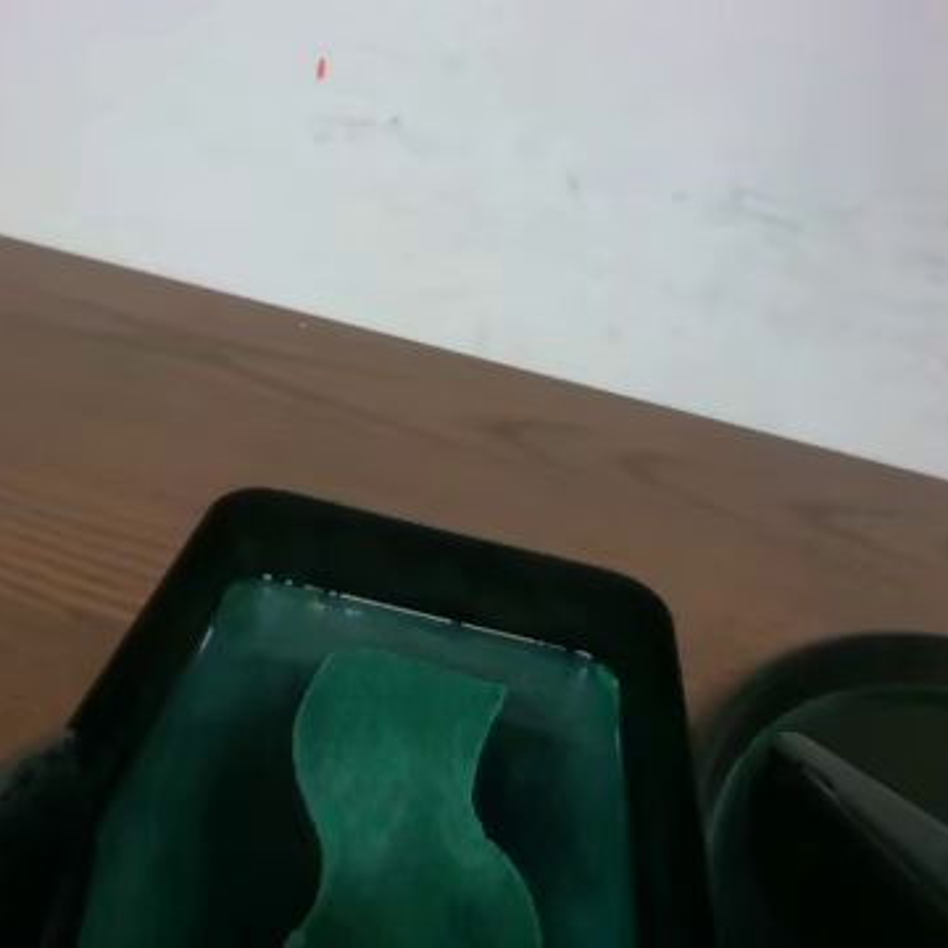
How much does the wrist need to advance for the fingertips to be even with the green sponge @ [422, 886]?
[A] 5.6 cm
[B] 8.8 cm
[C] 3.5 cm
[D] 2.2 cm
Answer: B
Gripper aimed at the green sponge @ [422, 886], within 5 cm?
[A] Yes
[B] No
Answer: B
